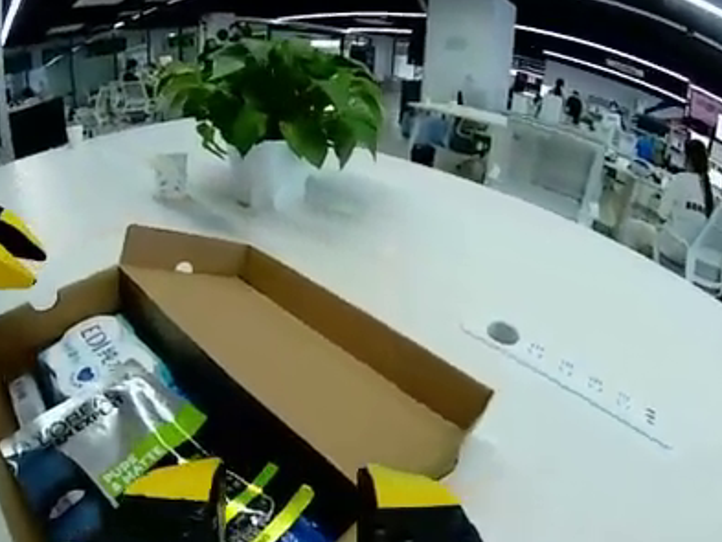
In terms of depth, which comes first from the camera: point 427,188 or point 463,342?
Point 463,342

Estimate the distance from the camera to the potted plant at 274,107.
53.7 centimeters

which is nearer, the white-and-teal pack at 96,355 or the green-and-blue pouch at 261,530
The green-and-blue pouch

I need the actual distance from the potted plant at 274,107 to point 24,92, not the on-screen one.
685.1 centimeters

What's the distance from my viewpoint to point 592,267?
63.7 centimeters

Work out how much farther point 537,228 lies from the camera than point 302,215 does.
10.7 centimeters

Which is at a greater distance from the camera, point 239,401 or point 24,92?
Point 24,92

